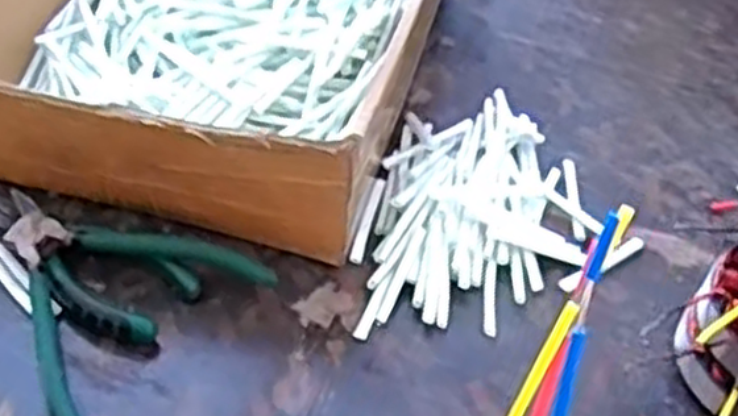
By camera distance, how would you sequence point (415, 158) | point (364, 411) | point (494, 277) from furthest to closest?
point (415, 158)
point (494, 277)
point (364, 411)

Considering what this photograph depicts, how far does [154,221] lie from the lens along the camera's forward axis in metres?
0.513

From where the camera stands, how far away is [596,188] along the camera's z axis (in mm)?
556

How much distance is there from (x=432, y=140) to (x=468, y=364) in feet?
0.492

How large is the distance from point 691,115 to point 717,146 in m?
0.032

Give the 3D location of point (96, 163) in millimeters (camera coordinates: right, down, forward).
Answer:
(-144, -23, 483)

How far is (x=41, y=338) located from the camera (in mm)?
450

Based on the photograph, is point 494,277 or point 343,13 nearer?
point 494,277

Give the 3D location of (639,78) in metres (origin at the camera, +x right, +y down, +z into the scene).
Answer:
(0.181, -0.088, 0.638)

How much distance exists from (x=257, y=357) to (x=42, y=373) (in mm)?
104

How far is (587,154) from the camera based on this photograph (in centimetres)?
58.2

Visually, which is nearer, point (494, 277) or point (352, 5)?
point (494, 277)

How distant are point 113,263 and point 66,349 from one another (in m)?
0.057

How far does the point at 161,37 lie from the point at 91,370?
228 millimetres

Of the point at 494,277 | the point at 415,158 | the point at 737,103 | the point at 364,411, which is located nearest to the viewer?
the point at 364,411

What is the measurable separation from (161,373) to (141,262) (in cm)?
6.9

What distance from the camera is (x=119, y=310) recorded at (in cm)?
46.3

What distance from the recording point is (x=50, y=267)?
469mm

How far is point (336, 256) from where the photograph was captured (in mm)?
500

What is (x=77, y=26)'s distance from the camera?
1.855 feet

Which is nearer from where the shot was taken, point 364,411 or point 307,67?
point 364,411

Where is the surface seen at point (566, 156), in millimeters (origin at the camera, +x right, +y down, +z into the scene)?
(119, -32, 579)

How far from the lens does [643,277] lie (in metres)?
0.513
